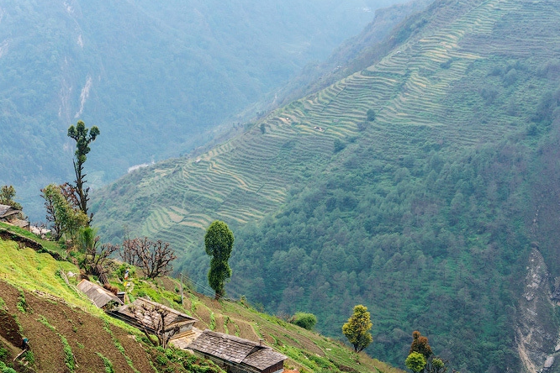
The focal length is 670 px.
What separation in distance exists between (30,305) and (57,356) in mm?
3837

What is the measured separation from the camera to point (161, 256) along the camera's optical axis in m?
49.8

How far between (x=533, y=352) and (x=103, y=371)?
2520 inches

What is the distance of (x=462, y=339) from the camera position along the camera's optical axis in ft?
257

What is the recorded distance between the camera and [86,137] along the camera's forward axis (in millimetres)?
50388

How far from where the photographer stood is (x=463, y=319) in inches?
3180

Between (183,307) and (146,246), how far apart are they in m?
8.75

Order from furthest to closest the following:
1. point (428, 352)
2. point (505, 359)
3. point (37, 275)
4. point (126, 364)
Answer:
point (505, 359) → point (428, 352) → point (37, 275) → point (126, 364)

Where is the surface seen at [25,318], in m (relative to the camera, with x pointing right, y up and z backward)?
(-10.53, -5.49, -26.96)

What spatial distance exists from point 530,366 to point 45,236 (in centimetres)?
5453

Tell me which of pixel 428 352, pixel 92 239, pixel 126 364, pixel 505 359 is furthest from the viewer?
pixel 505 359

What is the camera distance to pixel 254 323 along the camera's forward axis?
4994cm

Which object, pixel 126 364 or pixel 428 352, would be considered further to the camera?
pixel 428 352

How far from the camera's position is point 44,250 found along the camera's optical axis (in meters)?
42.1

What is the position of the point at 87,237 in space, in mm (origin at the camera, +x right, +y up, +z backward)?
(-13288, -3517, -45551)

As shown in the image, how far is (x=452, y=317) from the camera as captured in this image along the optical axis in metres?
81.3

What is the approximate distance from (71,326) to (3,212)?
2757 cm

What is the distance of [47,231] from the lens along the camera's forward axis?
60.3 m

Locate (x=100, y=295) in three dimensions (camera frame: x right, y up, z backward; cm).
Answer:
(-1042, -633, -3821)

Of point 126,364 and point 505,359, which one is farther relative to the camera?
point 505,359

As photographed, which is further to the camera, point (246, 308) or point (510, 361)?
point (510, 361)

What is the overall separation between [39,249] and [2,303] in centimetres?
1562

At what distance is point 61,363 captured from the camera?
2526cm
